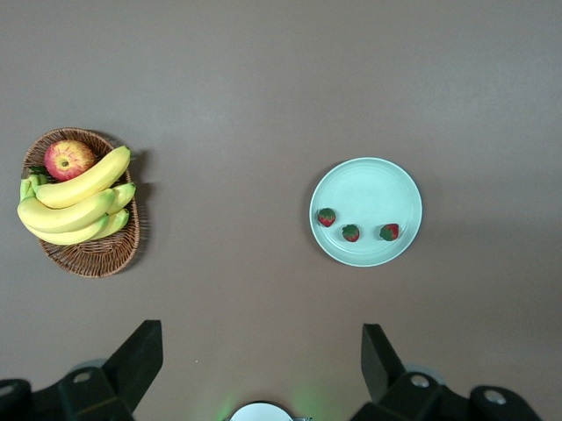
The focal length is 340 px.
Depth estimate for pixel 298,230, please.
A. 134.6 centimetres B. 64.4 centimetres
B
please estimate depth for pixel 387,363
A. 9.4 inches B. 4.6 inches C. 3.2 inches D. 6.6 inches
B
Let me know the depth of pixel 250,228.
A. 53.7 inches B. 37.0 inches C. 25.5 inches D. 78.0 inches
C
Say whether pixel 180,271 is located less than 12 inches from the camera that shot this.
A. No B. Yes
A
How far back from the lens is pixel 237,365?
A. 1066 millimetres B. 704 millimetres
B
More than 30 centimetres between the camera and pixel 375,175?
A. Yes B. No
A
